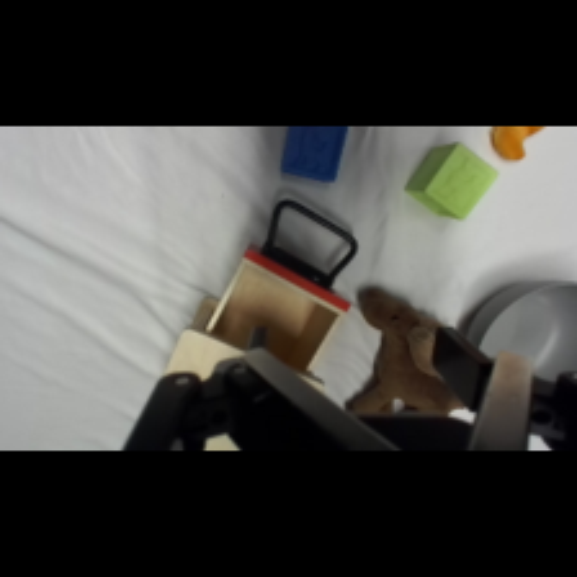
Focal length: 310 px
What's the distance to the blue cube at 315,150 from the camera position? Answer: 30.2 centimeters
So how far away from us is the open drawer at 276,320 in this picture? Answer: 39.9 centimeters
Which of the grey round dish at 529,323 or the point at 176,387 is the shorter distance from the camera? Answer: the point at 176,387
does the point at 374,230 exceed 59 centimeters in distance from the camera Answer: nope
The point at 112,282 is how far from the camera? Answer: 38.5 centimeters
What distance separates the point at 171,155 from the camera? Answer: 34.6 centimeters
